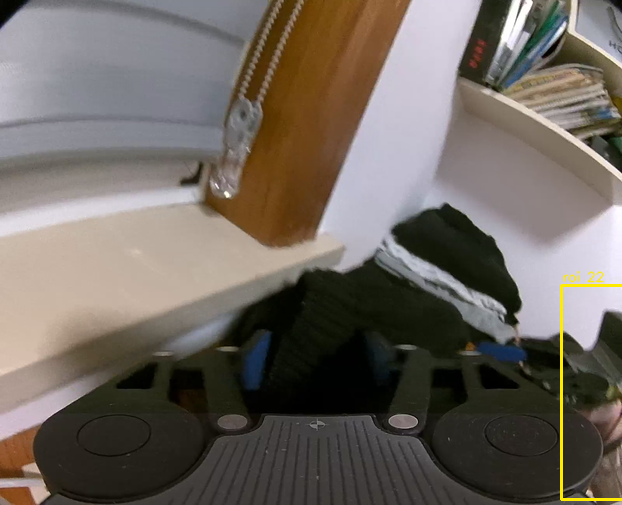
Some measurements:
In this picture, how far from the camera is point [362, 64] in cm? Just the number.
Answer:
21.3
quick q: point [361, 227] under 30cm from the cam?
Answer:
no
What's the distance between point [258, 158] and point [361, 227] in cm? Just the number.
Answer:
27.4
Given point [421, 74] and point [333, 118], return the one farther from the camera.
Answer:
point [421, 74]
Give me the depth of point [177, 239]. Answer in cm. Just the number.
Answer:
22.9
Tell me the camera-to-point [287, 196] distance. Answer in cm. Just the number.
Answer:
25.6
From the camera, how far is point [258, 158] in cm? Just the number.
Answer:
24.8
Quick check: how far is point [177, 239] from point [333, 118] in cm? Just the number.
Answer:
17.2
